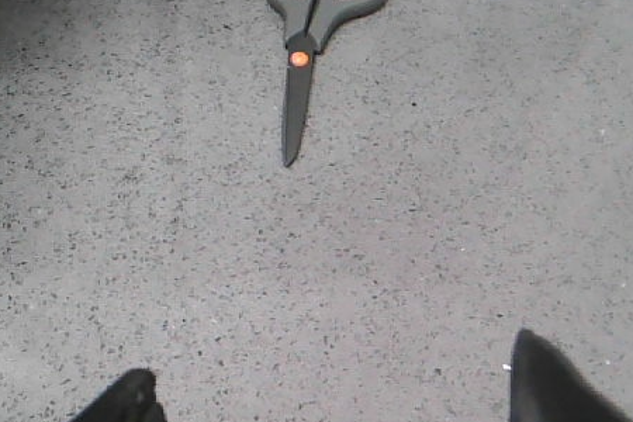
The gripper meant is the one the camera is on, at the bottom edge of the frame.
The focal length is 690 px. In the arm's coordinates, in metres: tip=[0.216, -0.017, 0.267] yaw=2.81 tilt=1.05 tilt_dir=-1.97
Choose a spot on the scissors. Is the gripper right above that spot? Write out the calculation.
Scissors: at (314, 11)
Spot straight below the gripper: below the image
Error right in the image ≈ 0.005 m
Error up in the image ≈ 0.336 m
Image right, in the arm's axes = (cos(yaw), sin(yaw)) = (cos(2.81), sin(2.81)) = (-0.946, 0.326)
Image up, in the arm's axes = (-sin(yaw), cos(yaw)) = (-0.326, -0.946)
Move = error right * image right + error up * image up = 0.005 * (-0.946, 0.326) + 0.336 * (-0.326, -0.946) = (-0.114, -0.316) m
Target = tip + move = (0.216, -0.017) + (-0.114, -0.316) = (0.102, -0.333) m
Length of the move = sqrt((-0.114)^2 + (-0.316)^2) = 0.336 m
Lined up (within 0.02 m)? 0.336 >= 0.02, so no
